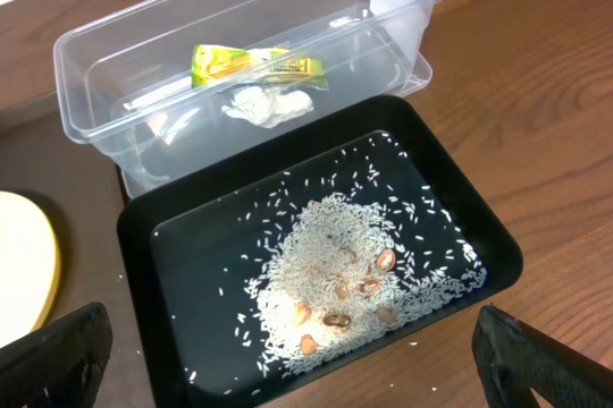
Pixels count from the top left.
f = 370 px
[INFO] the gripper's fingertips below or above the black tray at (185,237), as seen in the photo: below
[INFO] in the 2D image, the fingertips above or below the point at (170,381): above
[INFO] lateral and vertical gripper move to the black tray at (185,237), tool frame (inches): 3.6 left; 3.7 down
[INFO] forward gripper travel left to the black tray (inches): 8.4
